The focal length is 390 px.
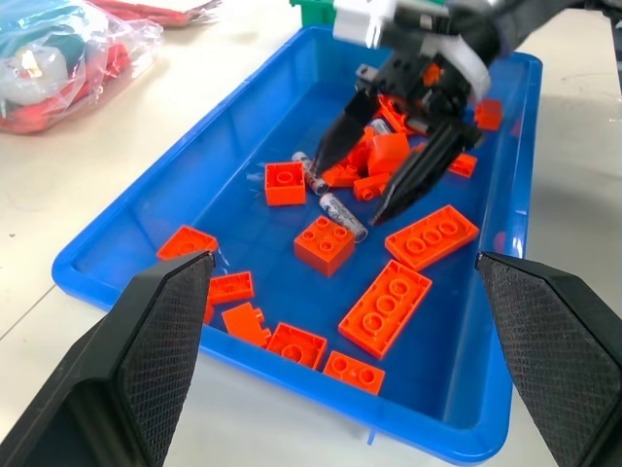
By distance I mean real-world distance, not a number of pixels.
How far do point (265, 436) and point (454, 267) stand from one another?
6.04 inches

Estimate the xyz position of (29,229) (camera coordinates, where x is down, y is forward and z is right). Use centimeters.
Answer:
(-0.6, 30.0, -22.1)

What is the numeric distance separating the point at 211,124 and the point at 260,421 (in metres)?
0.20

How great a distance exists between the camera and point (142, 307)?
6.8cm

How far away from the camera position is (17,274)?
0.879 ft

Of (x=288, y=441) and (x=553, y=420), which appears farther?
(x=288, y=441)

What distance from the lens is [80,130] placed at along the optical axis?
0.39m

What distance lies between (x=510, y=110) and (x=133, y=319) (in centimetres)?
36.1

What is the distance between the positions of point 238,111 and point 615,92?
1.323 ft

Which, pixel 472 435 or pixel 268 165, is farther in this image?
pixel 268 165

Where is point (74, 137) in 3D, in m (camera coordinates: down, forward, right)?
(-0.100, 0.384, -0.237)

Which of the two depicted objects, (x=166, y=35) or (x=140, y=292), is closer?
(x=140, y=292)

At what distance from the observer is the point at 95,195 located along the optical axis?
320mm

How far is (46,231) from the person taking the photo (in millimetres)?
297

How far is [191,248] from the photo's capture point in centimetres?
25.6

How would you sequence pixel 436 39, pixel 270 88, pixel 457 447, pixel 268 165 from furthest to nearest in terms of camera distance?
pixel 270 88
pixel 268 165
pixel 436 39
pixel 457 447

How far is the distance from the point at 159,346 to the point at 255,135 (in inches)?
11.35

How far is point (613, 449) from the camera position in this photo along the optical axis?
0.188ft

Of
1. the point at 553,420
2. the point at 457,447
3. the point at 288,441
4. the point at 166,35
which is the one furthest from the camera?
the point at 166,35

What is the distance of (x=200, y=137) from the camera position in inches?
10.70

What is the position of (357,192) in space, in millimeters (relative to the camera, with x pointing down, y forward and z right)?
(-33, 290, 36)

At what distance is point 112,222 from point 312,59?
27.4 cm

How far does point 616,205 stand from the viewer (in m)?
0.29
